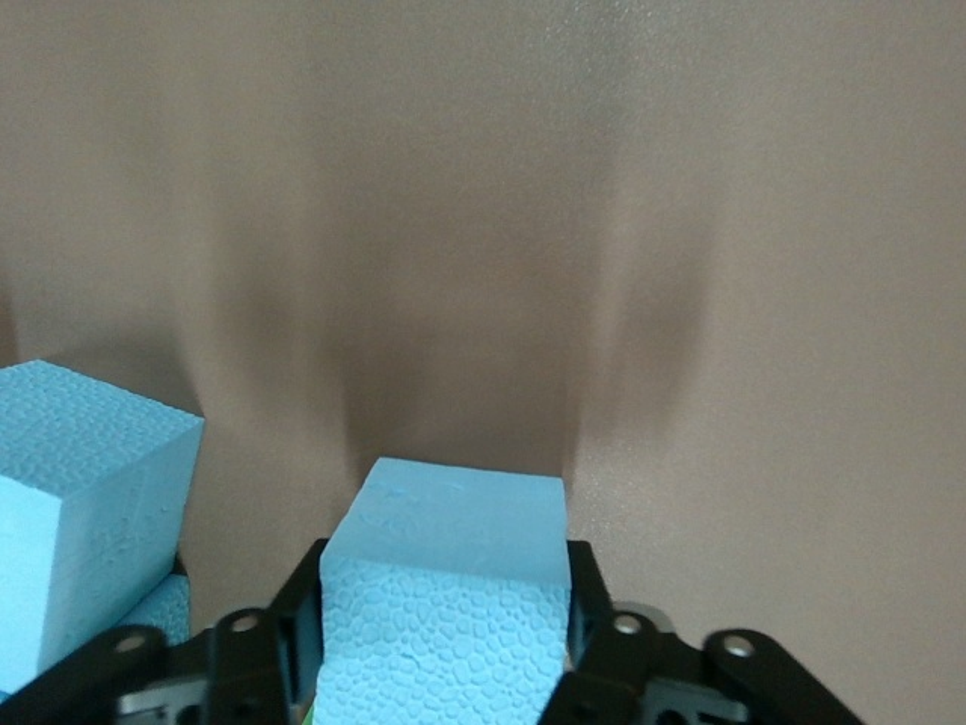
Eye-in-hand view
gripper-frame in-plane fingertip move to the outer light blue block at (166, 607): Left 0.10 m, then down 0.02 m.
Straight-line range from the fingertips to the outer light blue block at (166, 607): 0.10 m.
